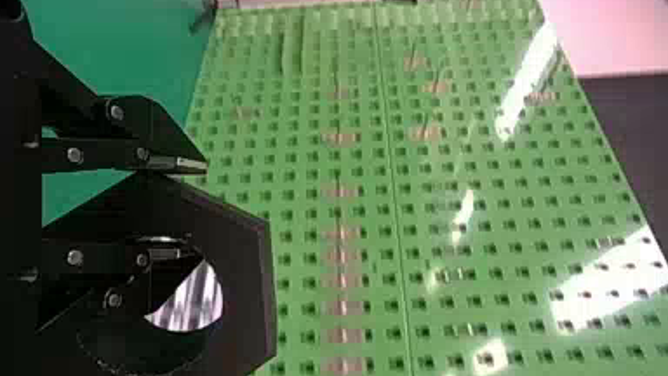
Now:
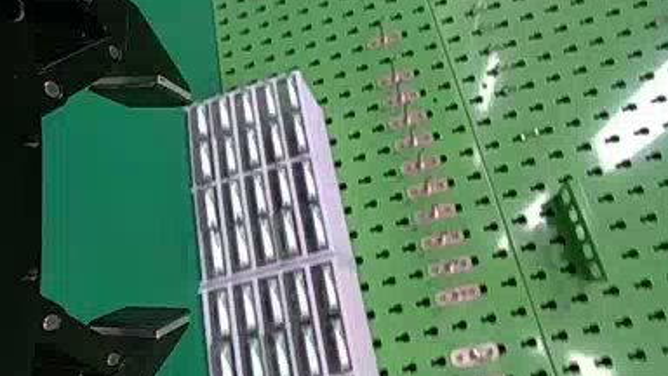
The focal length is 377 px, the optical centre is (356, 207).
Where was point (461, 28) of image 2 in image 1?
[416, 200]
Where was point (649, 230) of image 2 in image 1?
out of view
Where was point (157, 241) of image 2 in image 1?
out of view
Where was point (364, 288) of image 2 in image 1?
out of view
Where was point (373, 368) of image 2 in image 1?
out of view
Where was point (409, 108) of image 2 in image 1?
[347, 269]
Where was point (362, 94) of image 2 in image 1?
[303, 241]
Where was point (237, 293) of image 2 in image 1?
out of view
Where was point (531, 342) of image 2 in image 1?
out of view
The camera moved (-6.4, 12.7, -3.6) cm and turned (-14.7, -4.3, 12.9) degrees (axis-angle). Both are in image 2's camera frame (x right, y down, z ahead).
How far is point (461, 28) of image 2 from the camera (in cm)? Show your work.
In image 1: (416, 200)
Lens distortion: small
Corrected for the turn = (416, 200) rotated by (14.7, 4.3, -12.9) degrees = (434, 83)
Disparity in y = 83 − 28 = 55 px
Pixels from centre = 83 − 207 = -124 px
Depth = (focal length × move down − pixels from centre × move ahead) ÷ disparity = (377 × 12.7 − (-124) × (-3.6)) ÷ 55 = (4787.9 − 446.4) ÷ 55 = 4341.5 ÷ 55 = 78.9 cm
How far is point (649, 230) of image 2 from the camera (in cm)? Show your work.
In image 1: out of view, so can't triangulate
Depth by eye ≈ 61.4 cm
